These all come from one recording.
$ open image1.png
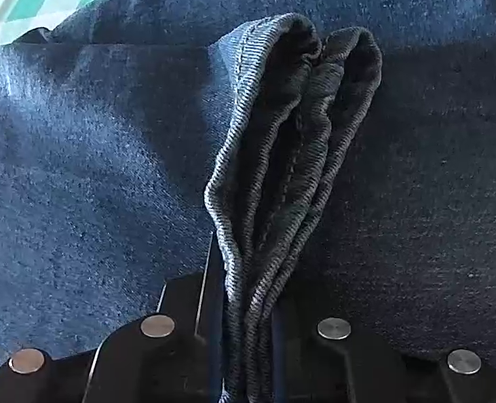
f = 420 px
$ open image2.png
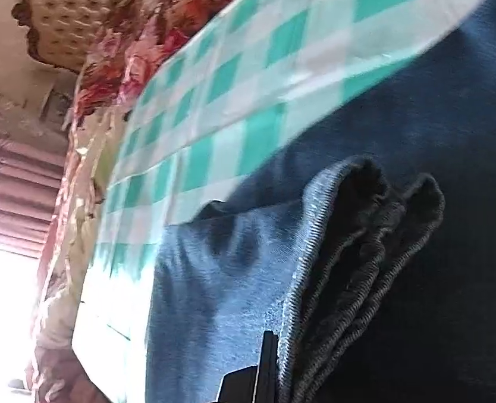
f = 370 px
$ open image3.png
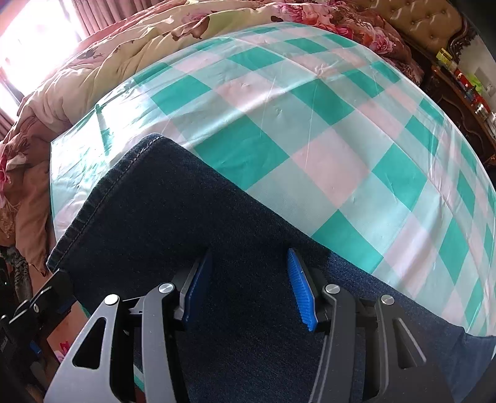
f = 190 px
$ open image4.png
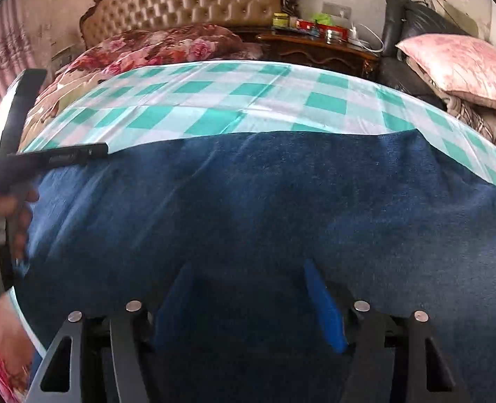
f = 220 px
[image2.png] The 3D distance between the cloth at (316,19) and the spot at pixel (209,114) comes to 172mm.
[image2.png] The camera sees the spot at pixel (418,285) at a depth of 136mm.
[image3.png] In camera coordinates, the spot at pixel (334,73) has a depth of 190mm.
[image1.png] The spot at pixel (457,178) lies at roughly 108mm from the camera.
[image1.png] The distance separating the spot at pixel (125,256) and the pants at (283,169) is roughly 72mm.
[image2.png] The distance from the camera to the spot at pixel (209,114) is 421mm.
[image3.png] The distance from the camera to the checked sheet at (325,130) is 155mm.
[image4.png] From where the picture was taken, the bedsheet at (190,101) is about 291mm away.
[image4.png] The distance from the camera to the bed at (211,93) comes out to 300mm.
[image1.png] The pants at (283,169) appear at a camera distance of 116mm.
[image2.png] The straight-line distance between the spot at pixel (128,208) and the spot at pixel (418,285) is 526mm.
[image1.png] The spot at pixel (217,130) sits 149mm from the camera.
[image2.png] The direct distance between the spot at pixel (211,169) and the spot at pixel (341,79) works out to 169mm.
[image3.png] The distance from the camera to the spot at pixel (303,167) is 143mm.
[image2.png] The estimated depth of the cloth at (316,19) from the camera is 298mm.
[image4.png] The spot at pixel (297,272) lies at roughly 116mm from the camera.
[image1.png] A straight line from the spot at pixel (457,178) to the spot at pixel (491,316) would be 40mm long.
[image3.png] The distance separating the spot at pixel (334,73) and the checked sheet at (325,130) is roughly 118mm.
